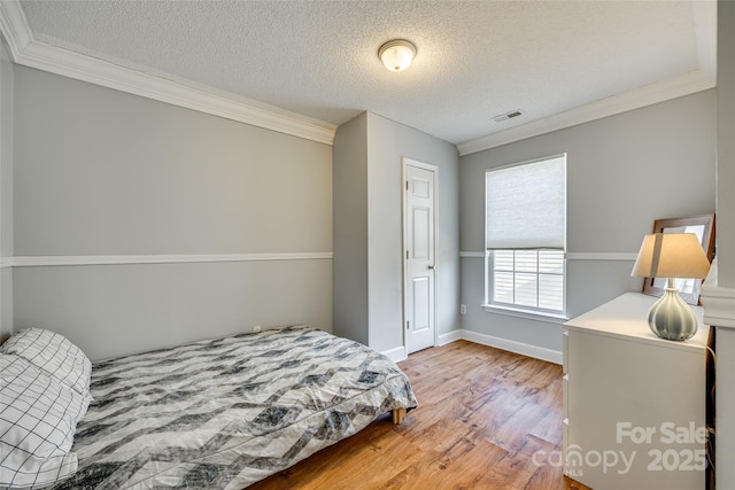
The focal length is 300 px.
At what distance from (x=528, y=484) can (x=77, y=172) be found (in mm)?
3397

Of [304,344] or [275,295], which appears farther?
[275,295]

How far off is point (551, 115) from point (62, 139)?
4128 mm

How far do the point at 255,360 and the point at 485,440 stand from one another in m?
1.63

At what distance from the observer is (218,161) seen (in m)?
2.66

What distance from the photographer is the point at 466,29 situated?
72.2 inches

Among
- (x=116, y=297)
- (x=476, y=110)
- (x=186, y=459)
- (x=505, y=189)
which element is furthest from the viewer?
(x=505, y=189)

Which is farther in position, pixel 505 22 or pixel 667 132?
pixel 667 132

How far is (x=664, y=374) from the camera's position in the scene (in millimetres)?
1304

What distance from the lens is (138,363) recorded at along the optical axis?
2.05 m

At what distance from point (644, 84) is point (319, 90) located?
8.86 ft

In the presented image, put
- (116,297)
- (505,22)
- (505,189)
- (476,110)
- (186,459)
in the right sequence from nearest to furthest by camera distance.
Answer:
1. (186,459)
2. (505,22)
3. (116,297)
4. (476,110)
5. (505,189)

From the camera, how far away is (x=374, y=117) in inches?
119

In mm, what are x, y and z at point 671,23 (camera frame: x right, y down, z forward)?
(1825, -1331, 1778)

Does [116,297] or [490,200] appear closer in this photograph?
[116,297]

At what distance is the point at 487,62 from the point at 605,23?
26.7 inches

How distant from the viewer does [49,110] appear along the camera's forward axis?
1.99 metres

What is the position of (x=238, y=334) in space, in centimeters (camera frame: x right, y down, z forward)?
(-118, 82, 271)

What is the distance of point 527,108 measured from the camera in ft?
9.47

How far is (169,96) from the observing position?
2408 mm

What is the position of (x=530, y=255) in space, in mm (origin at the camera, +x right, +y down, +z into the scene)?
(1828, 116, 3330)

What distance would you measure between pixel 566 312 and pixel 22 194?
4.49 metres

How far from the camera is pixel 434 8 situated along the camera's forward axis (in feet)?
5.49
